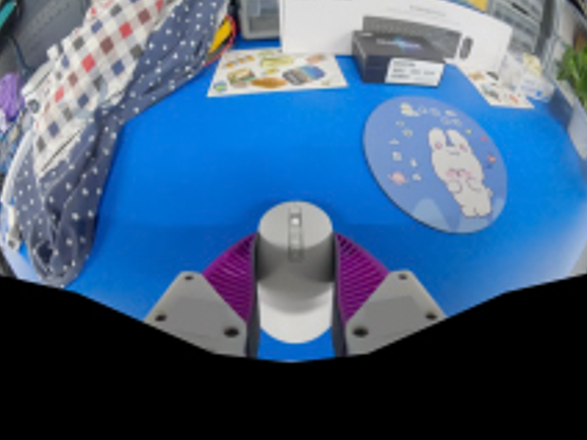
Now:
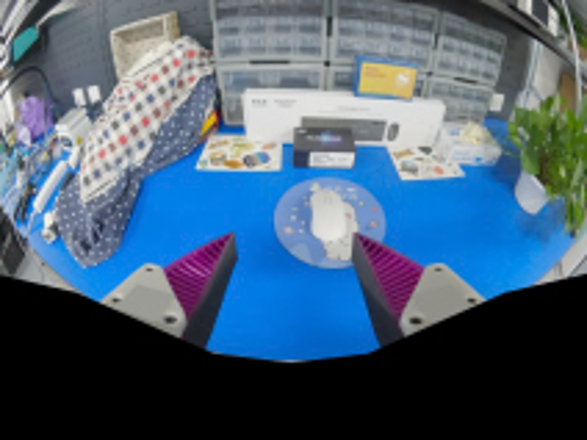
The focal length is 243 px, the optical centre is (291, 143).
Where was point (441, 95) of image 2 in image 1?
[501, 18]
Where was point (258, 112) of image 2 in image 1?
[303, 7]
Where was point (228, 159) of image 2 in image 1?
[259, 77]
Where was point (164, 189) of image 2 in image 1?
[158, 134]
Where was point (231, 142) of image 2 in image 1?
[257, 57]
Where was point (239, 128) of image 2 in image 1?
[266, 41]
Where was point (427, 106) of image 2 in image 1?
[497, 24]
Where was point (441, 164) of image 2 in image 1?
[513, 93]
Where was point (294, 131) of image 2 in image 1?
[355, 36]
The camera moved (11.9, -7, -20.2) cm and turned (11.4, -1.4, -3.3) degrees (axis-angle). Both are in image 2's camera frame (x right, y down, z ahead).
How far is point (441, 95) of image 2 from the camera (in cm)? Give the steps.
In image 1: (501, 18)
Lens distortion: too large to triangulate
Depth by eye ≈ 59.3 cm
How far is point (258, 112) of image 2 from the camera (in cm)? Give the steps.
In image 1: (303, 7)
Lens distortion: too large to triangulate
Depth by eye ≈ 58.9 cm
